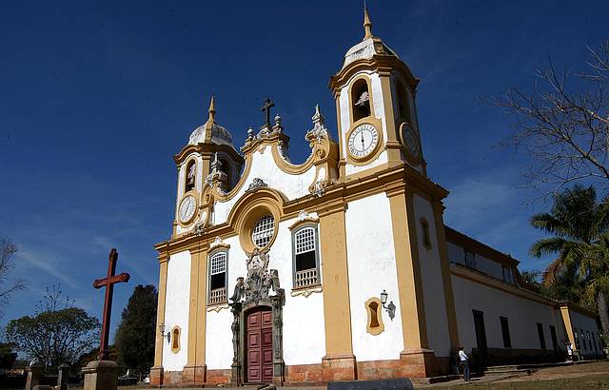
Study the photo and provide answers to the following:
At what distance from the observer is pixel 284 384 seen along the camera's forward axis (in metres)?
17.8

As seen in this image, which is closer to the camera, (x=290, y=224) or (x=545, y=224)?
(x=290, y=224)

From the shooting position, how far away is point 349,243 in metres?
17.5

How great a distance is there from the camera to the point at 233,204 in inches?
885

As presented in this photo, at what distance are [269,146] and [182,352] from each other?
10.0m

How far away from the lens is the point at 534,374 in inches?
603

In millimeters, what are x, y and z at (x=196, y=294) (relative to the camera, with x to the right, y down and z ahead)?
(-4876, 4489, 22156)

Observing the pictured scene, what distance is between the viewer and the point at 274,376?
712 inches

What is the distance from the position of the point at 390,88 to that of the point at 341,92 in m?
2.19

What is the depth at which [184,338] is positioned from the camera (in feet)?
72.4

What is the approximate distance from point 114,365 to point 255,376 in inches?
392

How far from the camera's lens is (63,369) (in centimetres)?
2152

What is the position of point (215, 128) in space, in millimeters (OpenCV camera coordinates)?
(-4861, -3613, 26812)

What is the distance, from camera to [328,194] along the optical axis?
723 inches

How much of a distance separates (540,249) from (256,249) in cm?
1347

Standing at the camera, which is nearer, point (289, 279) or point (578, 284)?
point (289, 279)

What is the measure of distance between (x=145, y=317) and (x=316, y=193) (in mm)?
29626

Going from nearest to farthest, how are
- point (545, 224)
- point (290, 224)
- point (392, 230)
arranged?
1. point (392, 230)
2. point (290, 224)
3. point (545, 224)

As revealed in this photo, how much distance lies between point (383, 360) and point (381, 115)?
881 cm

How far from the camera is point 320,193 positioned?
18.7 meters

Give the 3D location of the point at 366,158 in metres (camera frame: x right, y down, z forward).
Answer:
(2.33, -1.37, 18.38)

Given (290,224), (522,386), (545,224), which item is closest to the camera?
(522,386)
